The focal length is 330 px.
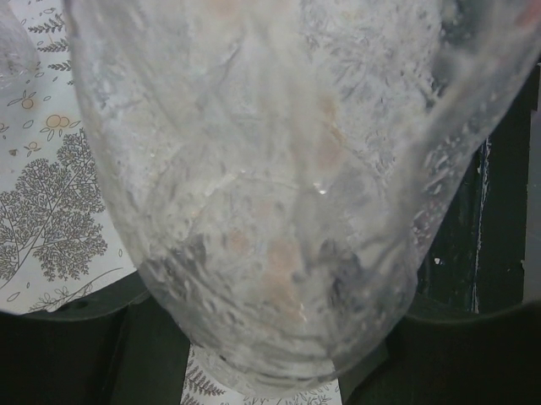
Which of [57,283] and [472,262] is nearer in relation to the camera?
[57,283]

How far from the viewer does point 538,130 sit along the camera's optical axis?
1.220ft

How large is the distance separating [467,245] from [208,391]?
27.1 cm

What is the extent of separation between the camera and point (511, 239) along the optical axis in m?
0.331

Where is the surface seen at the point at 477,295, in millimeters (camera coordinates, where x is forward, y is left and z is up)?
(308, -201, -85)

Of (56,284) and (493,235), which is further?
(493,235)

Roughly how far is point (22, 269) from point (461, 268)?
371 mm

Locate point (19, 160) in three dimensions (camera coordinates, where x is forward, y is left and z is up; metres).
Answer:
(0.249, 0.186, 0.034)

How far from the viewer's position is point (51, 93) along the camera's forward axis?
0.868ft

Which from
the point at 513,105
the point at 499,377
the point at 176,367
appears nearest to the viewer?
the point at 499,377

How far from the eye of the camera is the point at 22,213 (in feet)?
0.794

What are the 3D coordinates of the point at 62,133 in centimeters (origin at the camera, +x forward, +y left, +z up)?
(26.0, 15.9, 5.7)

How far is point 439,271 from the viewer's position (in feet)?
1.014

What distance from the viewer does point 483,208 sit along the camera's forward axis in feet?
1.087

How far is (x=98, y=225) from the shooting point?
25.1 cm

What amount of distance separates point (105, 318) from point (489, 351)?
63 mm

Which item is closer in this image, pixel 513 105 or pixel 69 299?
pixel 69 299

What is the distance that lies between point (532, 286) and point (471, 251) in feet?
0.243

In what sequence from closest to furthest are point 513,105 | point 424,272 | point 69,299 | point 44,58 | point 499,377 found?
1. point 499,377
2. point 69,299
3. point 44,58
4. point 424,272
5. point 513,105

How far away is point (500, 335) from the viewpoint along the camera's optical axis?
0.139 ft

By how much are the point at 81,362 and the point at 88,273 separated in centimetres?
21.3

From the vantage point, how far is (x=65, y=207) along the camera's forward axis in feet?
0.817

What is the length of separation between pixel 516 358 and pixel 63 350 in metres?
0.063
